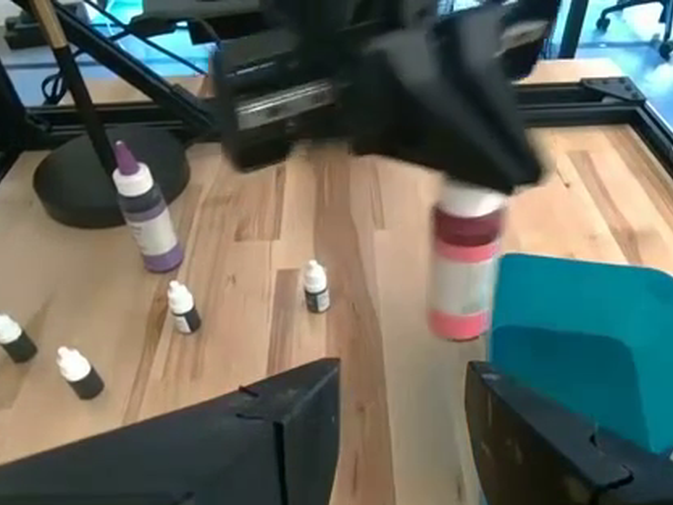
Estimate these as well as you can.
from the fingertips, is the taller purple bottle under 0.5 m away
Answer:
Yes.
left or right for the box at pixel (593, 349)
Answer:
right
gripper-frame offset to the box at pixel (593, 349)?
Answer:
Right by 0.165 m, down by 0.123 m and forward by 0.259 m.
